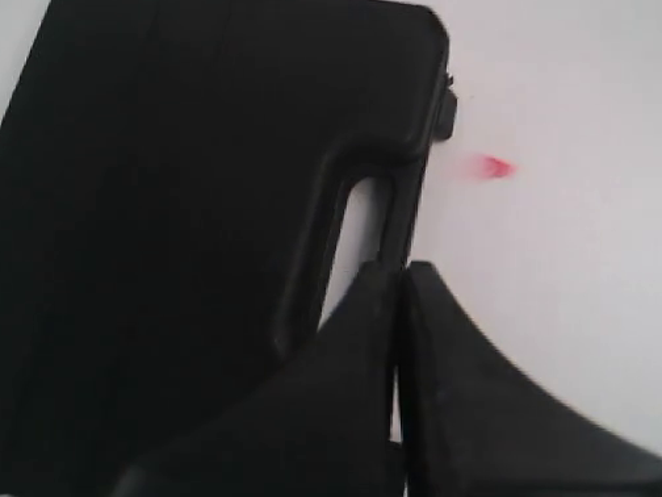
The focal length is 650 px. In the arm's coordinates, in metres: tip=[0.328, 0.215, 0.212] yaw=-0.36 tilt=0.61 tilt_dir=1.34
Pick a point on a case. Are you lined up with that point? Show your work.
Case: at (195, 189)
Where the gripper would land if it went straight down: (419, 332)
Error right in the picture ~ -0.106 m
Error up in the picture ~ 0.065 m
Picture right, in the arm's axes = (cos(yaw), sin(yaw)) = (cos(-0.36), sin(-0.36)) = (0.936, -0.352)
Picture up, in the arm's axes = (-sin(yaw), cos(yaw)) = (0.352, 0.936)
Move = error right * picture right + error up * picture up = -0.106 * (0.936, -0.352) + 0.065 * (0.352, 0.936) = (-0.076, 0.098) m
New position = tip + move = (0.328, 0.215) + (-0.076, 0.098) = (0.252, 0.313) m
Length of the move = sqrt((-0.076)**2 + 0.098**2) = 0.124 m
Lined up (within 0.02 m)? 0.124 >= 0.02, so no
